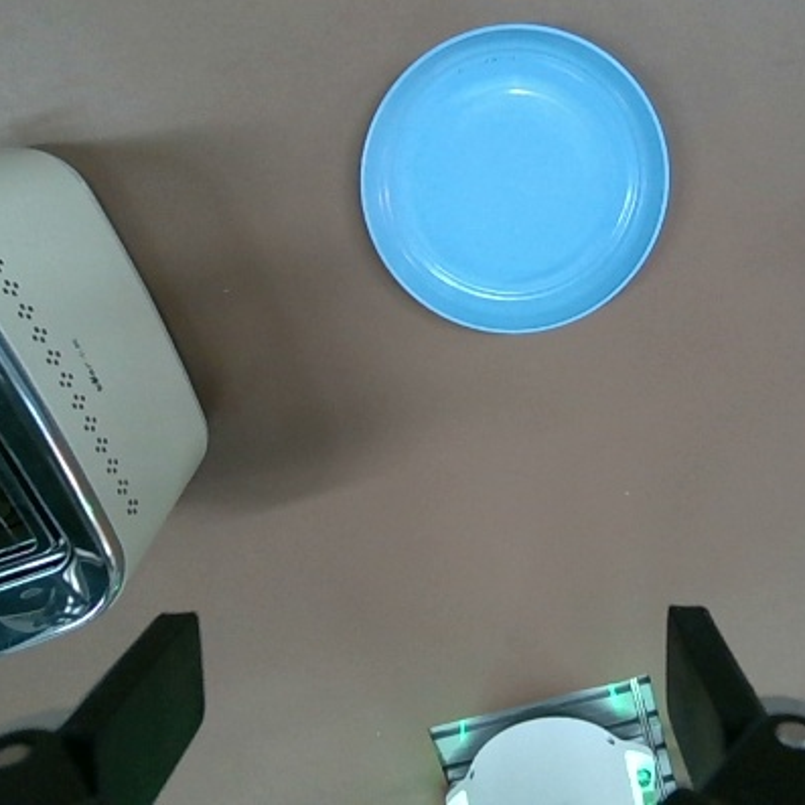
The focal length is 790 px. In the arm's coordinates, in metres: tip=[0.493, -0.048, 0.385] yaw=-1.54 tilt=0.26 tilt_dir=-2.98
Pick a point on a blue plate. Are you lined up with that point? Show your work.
Blue plate: pixel (516, 147)
Spot straight below the gripper: (452, 226)
Gap right in the image ≈ 0.043 m
Gap up in the image ≈ 0.051 m
Image right, in the arm's axes = (cos(yaw), sin(yaw)) = (cos(-1.54), sin(-1.54)) = (0.031, -1.000)
Image up, in the arm's axes = (-sin(yaw), cos(yaw)) = (1.000, 0.031)
Move = gap right × image right + gap up × image up = 0.043 × (0.031, -1.000) + 0.051 × (1.000, 0.031) = (0.052, -0.041) m
New position = tip + move = (0.493, -0.048) + (0.052, -0.041) = (0.545, -0.089) m
Distance to move = √(0.052² + (-0.041)²) = 0.066 m
Lined up (within 0.02 m)? 0.066 ≥ 0.02, so no
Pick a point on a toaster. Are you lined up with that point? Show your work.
Toaster: pixel (7, 363)
Spot straight below the gripper: (452, 226)
Gap right in the image ≈ -0.209 m
Gap up in the image ≈ -0.022 m
Image right, in the arm's axes = (cos(yaw), sin(yaw)) = (cos(-1.54), sin(-1.54)) = (0.031, -1.000)
Image up, in the arm's axes = (-sin(yaw), cos(yaw)) = (1.000, 0.031)
Move = gap right × image right + gap up × image up = -0.209 × (0.031, -1.000) + (-0.022) × (1.000, 0.031) = (-0.028, 0.208) m
New position = tip + move = (0.493, -0.048) + (-0.028, 0.208) = (0.465, 0.160) m
Distance to move = √((-0.028)² + 0.208²) = 0.210 m
Lined up (within 0.02 m)? 0.210 ≥ 0.02, so no
